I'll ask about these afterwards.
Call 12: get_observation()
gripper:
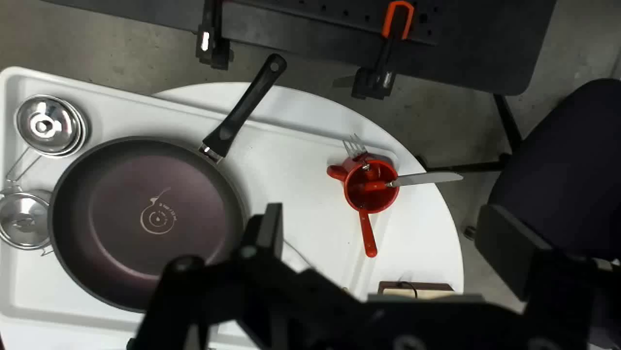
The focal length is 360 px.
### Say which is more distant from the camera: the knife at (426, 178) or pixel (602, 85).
pixel (602, 85)

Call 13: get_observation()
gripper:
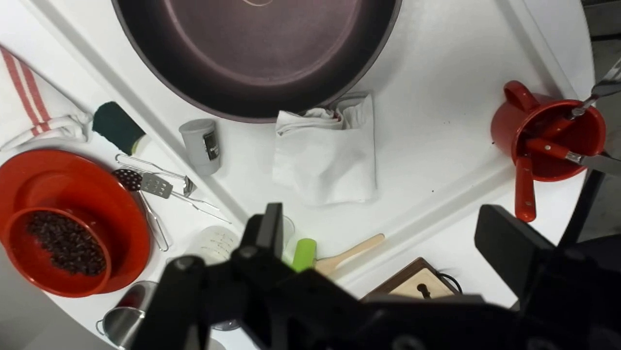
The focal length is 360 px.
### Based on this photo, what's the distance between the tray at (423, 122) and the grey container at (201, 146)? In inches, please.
11.4 inches

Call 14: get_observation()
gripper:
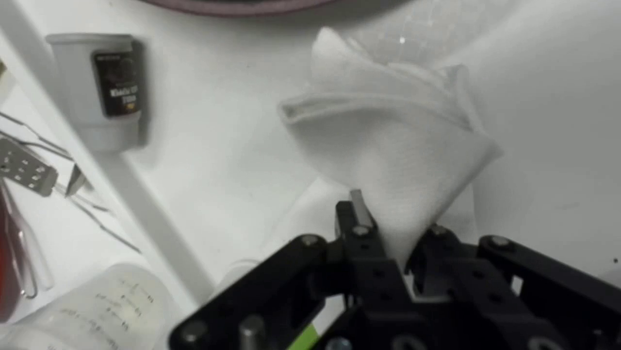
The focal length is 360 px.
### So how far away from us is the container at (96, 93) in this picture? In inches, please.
8.3 inches

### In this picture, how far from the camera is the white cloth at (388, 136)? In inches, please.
5.6 inches

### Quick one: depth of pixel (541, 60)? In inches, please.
7.3 inches

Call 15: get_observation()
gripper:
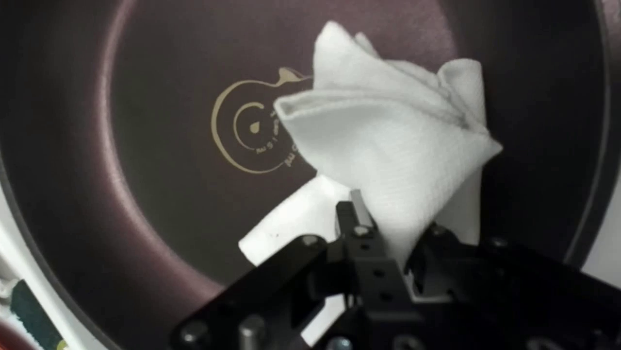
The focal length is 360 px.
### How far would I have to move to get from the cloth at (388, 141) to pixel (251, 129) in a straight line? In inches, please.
4.1 inches

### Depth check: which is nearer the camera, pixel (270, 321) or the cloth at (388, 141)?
pixel (270, 321)

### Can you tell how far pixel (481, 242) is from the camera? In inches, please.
4.8 inches

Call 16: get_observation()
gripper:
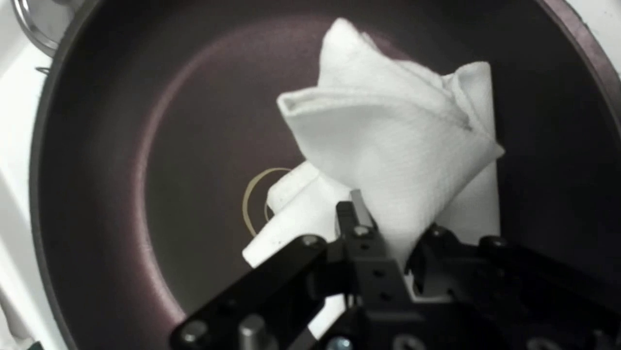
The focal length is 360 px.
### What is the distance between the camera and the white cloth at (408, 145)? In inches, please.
5.2 inches

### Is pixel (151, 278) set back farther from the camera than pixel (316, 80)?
yep

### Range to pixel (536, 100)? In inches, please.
5.8 inches

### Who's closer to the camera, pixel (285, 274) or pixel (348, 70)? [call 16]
pixel (285, 274)

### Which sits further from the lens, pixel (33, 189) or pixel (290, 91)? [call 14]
pixel (33, 189)

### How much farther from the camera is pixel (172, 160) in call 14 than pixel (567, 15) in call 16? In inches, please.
5.1 inches

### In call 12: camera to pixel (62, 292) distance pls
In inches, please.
26.2 inches

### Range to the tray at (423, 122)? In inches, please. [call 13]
18.0 inches

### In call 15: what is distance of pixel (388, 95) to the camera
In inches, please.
5.6 inches

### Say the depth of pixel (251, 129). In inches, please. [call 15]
8.5 inches

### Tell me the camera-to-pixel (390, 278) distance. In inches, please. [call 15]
3.7 inches

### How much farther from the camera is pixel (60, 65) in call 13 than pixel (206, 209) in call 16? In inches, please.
9.4 inches

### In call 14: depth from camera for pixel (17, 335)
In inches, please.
8.0 inches

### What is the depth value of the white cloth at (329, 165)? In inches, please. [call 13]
16.5 inches

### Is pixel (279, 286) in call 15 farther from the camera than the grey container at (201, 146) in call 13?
nope

